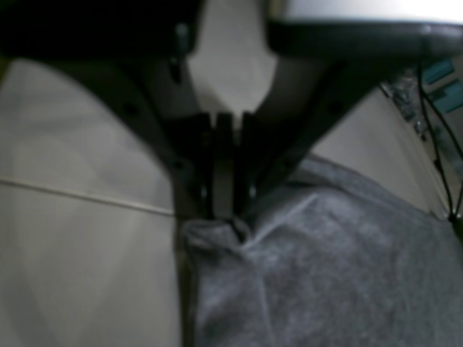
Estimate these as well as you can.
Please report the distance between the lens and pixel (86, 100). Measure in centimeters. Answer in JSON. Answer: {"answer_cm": 10.0}
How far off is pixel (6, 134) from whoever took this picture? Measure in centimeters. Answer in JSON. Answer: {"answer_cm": 7.8}
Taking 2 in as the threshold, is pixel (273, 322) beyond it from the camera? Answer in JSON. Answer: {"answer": true}
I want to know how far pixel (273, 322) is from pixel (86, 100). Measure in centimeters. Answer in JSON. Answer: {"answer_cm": 12.1}
